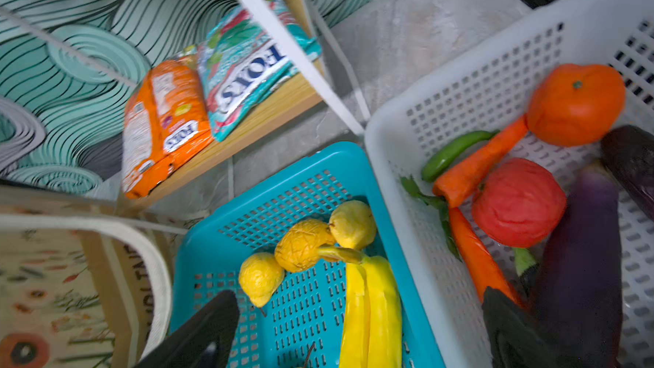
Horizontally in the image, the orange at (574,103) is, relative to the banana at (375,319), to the right.
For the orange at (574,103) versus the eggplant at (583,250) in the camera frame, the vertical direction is up.
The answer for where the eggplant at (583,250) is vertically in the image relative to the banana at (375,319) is up.
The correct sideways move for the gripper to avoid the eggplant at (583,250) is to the left.
